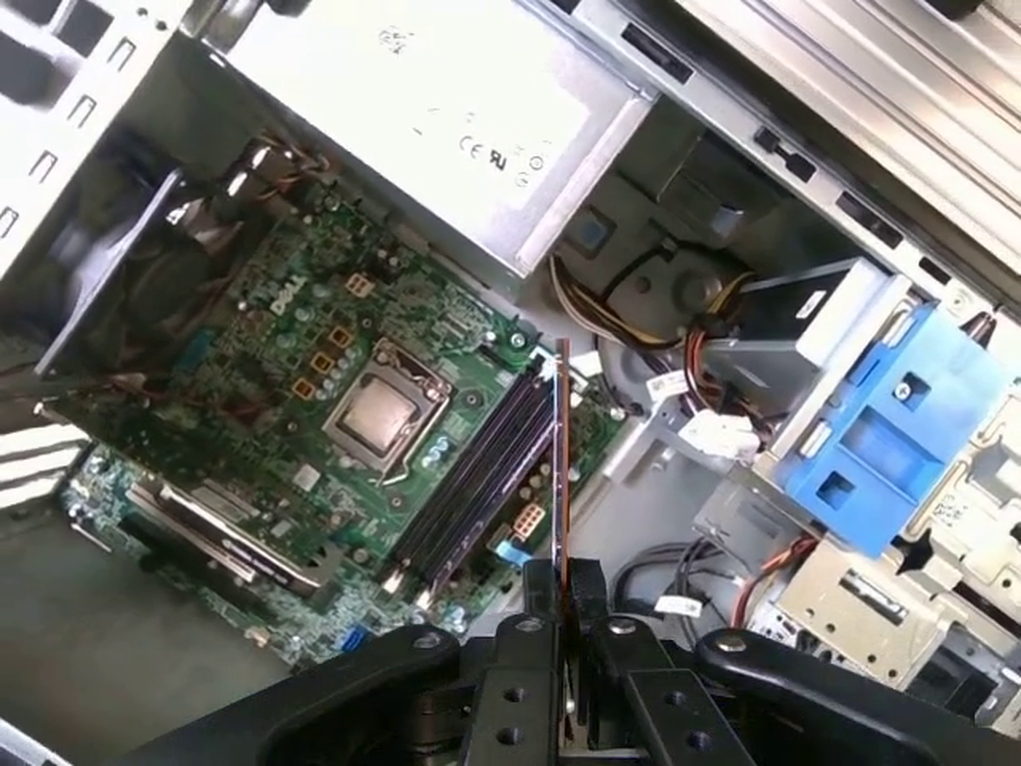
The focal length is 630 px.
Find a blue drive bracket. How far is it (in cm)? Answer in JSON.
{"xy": [916, 398], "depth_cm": 22.1}
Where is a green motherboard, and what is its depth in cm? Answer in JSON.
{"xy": [342, 375], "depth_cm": 36.6}
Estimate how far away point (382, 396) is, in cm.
36.3
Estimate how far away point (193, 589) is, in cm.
37.4
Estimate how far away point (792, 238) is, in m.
0.268
